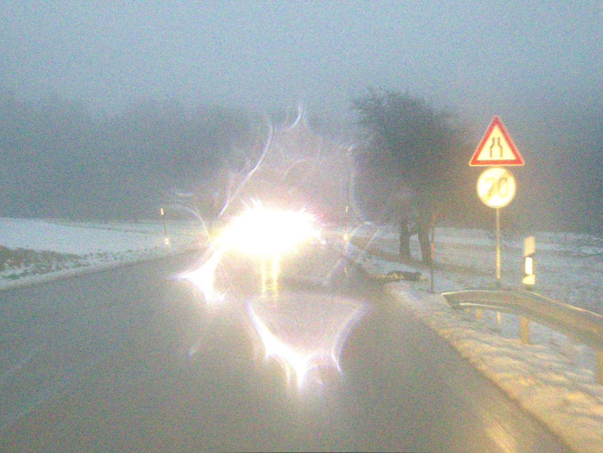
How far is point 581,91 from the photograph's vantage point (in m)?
18.3

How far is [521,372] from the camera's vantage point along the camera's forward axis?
1146 centimetres

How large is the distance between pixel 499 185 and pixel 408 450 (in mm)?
10887

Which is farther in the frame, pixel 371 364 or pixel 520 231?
pixel 520 231

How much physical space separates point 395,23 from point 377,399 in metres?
9.40

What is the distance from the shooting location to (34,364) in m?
12.9

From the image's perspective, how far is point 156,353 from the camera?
13.7m

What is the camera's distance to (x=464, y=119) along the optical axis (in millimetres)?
18760

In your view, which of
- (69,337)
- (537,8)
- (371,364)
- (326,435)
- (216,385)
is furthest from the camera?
(537,8)

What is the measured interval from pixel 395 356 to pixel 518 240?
2116mm

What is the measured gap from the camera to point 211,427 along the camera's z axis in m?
9.02

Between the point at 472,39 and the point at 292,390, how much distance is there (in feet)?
29.6

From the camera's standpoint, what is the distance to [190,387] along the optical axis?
1122 centimetres

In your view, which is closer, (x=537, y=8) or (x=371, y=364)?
(x=371, y=364)

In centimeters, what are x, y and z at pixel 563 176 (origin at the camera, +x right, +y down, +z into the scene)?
(375, -71, 1845)

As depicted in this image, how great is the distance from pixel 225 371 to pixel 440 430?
11.7 feet

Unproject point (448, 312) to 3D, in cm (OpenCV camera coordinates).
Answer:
(207, 121, 1822)

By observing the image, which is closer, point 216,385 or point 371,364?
point 216,385

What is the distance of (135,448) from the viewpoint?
8217mm

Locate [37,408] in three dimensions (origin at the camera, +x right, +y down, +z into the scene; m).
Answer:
(-2.00, 1.37, 9.82)

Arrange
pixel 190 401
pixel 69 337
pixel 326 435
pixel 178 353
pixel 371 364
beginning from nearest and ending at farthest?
pixel 326 435
pixel 190 401
pixel 371 364
pixel 178 353
pixel 69 337

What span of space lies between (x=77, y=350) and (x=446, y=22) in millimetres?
7769

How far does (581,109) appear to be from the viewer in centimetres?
1841
